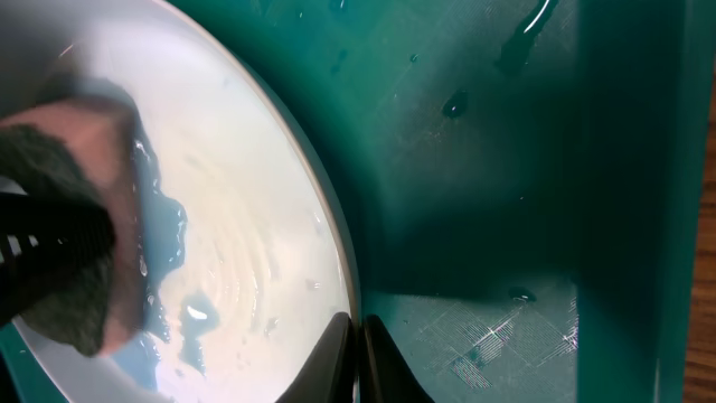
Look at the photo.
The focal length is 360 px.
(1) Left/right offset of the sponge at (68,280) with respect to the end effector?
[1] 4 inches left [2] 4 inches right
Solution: [1]
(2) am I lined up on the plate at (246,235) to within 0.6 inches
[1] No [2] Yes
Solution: [1]
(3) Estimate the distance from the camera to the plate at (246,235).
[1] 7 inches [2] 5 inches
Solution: [2]
